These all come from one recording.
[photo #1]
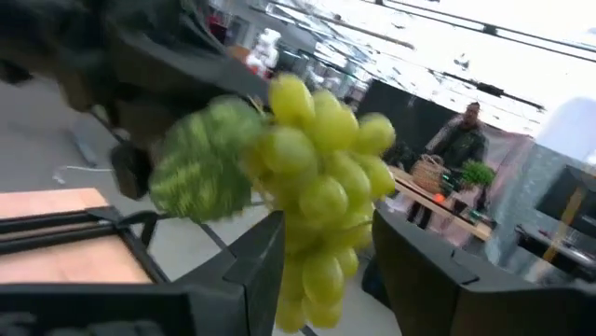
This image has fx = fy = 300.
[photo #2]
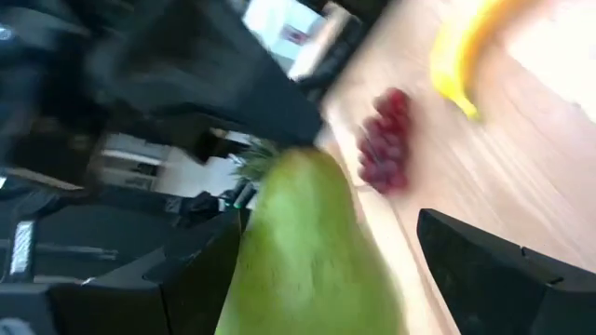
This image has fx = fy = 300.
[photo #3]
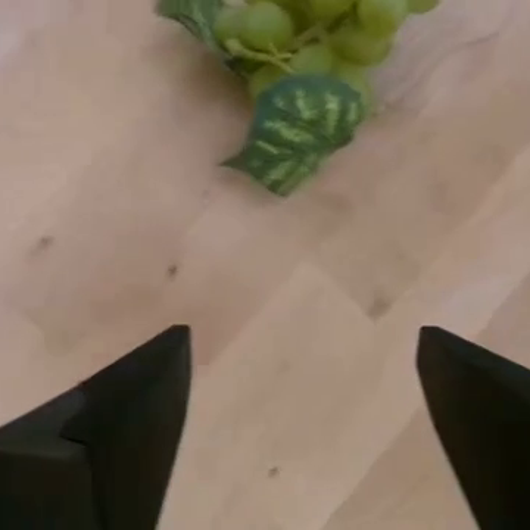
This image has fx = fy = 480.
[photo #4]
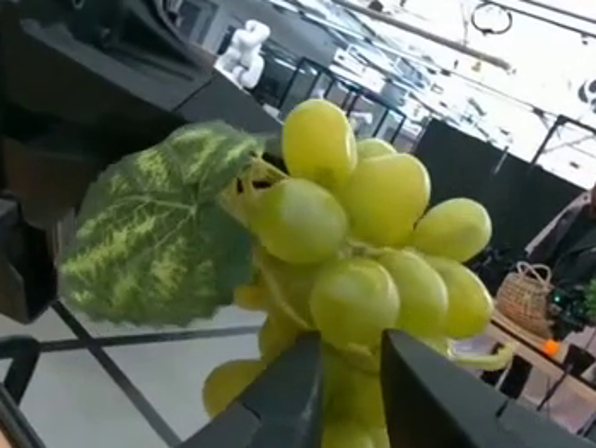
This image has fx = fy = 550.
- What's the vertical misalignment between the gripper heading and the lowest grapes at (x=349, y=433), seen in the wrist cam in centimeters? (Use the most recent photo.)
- 1.7 cm down
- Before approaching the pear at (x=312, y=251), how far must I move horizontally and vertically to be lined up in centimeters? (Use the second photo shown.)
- 0.6 cm left; 0.6 cm down
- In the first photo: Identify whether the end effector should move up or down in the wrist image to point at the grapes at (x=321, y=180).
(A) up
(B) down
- A
